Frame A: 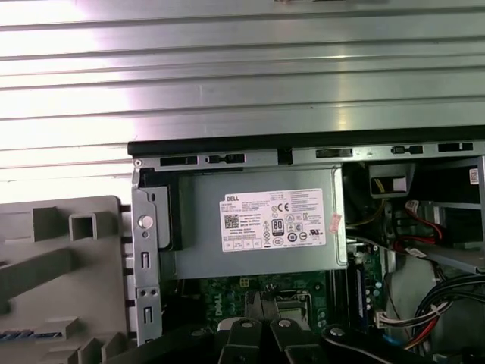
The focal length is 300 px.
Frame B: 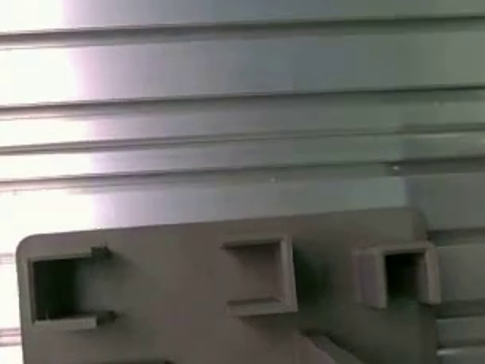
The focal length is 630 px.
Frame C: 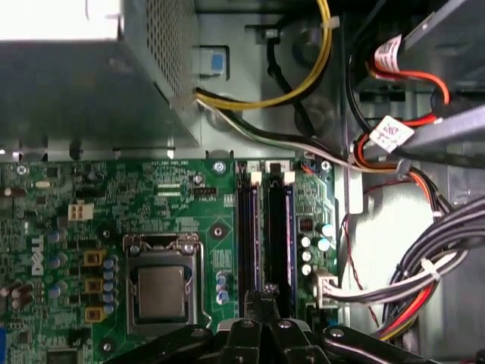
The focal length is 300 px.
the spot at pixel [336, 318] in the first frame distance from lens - 14 inches
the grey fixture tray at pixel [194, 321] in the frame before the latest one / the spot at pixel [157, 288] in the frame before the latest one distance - 1 inch
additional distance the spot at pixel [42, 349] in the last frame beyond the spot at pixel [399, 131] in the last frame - 3 inches
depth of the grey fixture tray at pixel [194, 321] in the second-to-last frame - 13 inches
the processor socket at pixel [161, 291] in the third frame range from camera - 8 inches
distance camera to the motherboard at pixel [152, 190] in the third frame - 8 inches
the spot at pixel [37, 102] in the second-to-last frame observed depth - 13 inches
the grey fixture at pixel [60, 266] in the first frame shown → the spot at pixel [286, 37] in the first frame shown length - 16 inches
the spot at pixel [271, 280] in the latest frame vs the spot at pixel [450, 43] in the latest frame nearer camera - the spot at pixel [450, 43] in the latest frame
